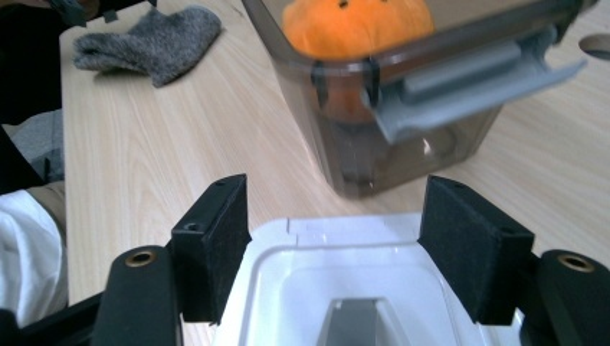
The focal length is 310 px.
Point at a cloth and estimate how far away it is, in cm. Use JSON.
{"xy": [160, 49], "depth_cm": 36.7}
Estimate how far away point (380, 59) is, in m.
0.121
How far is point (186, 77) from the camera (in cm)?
38.2
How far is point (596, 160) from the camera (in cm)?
22.9
